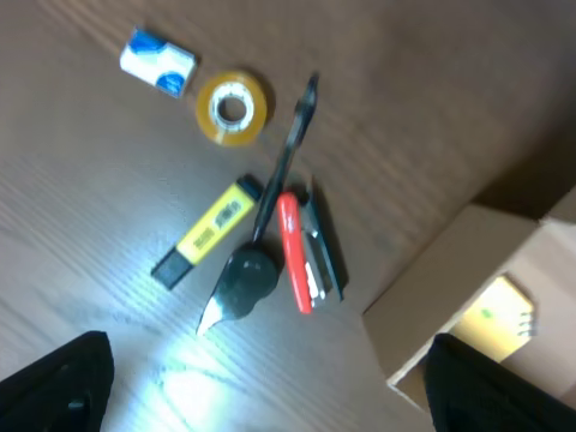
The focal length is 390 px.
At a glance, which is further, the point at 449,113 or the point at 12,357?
the point at 12,357

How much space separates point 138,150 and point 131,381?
21.8 centimetres

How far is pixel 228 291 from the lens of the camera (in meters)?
0.33

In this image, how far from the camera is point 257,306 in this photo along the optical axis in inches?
13.64

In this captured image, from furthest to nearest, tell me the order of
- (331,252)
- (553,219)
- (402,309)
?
(331,252) > (402,309) > (553,219)

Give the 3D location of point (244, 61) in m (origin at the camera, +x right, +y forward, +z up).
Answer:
(-0.035, 0.308, 0.123)

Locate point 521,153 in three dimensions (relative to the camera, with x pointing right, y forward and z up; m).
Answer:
(0.185, 0.319, 0.050)

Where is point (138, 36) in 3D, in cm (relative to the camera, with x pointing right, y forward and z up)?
(-11.5, 29.2, 13.8)

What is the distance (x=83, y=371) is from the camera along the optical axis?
0.08 metres

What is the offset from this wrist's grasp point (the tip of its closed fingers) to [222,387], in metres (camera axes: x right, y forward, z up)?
(-0.055, 0.267, -0.127)

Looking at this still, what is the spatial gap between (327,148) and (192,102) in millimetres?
116

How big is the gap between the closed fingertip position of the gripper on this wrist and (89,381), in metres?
0.04

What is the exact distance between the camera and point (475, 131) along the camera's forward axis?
31.7 cm

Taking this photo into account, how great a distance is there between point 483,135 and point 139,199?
0.29 m

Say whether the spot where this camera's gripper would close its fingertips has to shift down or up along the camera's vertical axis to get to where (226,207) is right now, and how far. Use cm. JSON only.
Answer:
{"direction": "up", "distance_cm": 4.1}

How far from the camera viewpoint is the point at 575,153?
1.047 feet

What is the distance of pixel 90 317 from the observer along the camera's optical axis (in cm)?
35.1

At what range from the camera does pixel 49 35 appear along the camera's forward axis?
1.001 feet

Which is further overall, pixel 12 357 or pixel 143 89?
pixel 12 357

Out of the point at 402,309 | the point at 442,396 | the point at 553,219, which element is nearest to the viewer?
the point at 442,396

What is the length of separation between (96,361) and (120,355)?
308 millimetres

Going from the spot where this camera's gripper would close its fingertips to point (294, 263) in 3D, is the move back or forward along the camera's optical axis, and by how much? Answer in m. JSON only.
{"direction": "forward", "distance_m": 0.222}

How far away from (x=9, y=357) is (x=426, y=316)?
0.38 meters

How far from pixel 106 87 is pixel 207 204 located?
12.7cm

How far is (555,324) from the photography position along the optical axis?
0.34 meters

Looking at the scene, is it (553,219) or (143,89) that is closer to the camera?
(553,219)

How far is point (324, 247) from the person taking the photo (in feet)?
1.05
